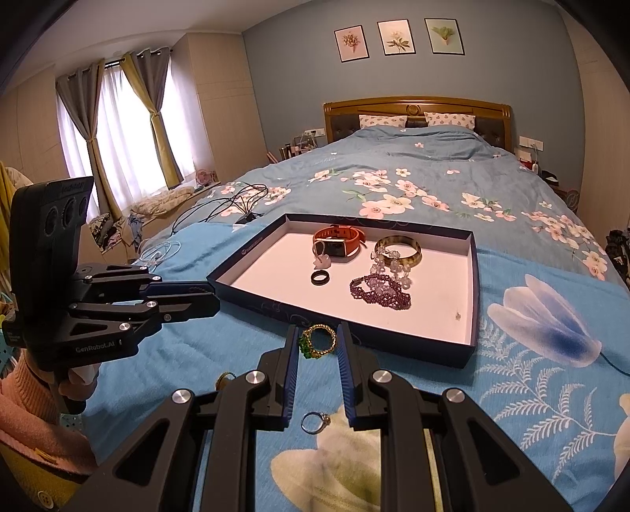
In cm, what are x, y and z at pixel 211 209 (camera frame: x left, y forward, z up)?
(44.4, 93.3, 26.9)

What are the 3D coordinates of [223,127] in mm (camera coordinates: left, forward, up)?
(1019, 2154, 1589)

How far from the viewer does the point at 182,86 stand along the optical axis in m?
1.737

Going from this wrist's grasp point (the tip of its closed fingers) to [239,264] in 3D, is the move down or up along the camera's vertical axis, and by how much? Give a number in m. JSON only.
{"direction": "up", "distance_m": 0.049}

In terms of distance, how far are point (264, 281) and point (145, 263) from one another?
32.6 centimetres

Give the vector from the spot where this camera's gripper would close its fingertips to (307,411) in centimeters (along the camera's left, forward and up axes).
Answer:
(0.8, 3.5, -6.9)

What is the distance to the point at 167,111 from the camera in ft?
5.953

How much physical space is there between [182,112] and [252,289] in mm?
2843

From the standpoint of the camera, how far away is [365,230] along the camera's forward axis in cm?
34.5

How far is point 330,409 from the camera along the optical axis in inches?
6.39

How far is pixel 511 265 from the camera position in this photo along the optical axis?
241 mm

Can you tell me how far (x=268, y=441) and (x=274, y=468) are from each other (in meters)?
0.023

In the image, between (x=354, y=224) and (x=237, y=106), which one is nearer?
(x=354, y=224)

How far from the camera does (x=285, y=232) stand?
407mm

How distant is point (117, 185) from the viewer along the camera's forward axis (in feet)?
5.354

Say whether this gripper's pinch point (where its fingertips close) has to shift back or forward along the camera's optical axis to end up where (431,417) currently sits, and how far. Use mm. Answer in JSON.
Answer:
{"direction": "back", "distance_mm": 66}

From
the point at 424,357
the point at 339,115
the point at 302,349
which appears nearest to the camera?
the point at 302,349

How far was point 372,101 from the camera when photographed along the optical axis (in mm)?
1778

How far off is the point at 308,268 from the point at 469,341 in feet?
0.696

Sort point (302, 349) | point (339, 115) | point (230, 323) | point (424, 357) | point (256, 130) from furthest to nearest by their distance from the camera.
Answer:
1. point (256, 130)
2. point (339, 115)
3. point (230, 323)
4. point (424, 357)
5. point (302, 349)

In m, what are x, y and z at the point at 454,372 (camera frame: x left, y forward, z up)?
(-0.113, 0.163, -0.081)

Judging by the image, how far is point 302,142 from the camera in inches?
95.26

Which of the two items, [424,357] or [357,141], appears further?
[357,141]

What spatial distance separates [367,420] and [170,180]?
9.152ft

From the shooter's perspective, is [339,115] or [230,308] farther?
[339,115]

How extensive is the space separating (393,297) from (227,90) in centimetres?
293.1

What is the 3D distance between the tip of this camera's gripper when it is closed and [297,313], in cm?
9.4
